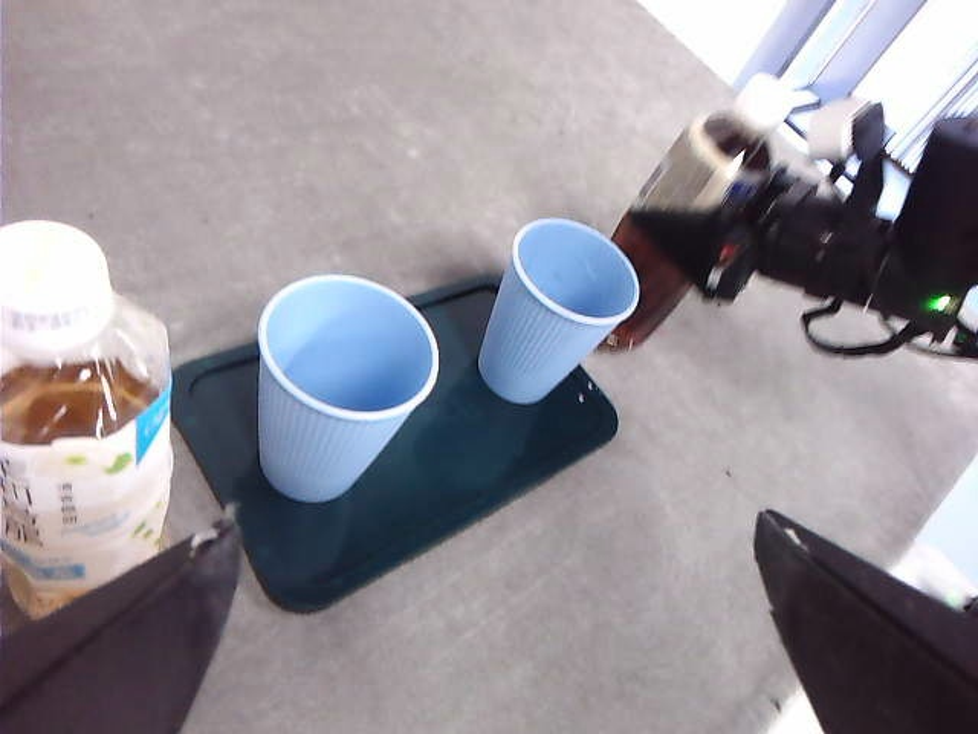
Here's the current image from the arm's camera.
If I tell the robot to shift its gripper leftward in the camera frame, will that help it reach the white cap seen at 55,289?
yes
If this image had been mistakenly mirrored left-to-right, on which side of the bottle seen at 718,161 would the white cap seen at 55,289 appear, right or left?
right
If you crop this photo a little at a time from the top edge, which of the white cap seen at 55,289 or the bottle seen at 718,161 gets cut off first?
the bottle
If the gripper moved sideways into the bottle seen at 718,161, which side of the gripper, left or right, would trail behind the contact, as the camera sees it?
left
Scanning this photo from bottom to top, which of the bottle seen at 718,161 or the white cap seen at 55,289 do you reach last?
the bottle
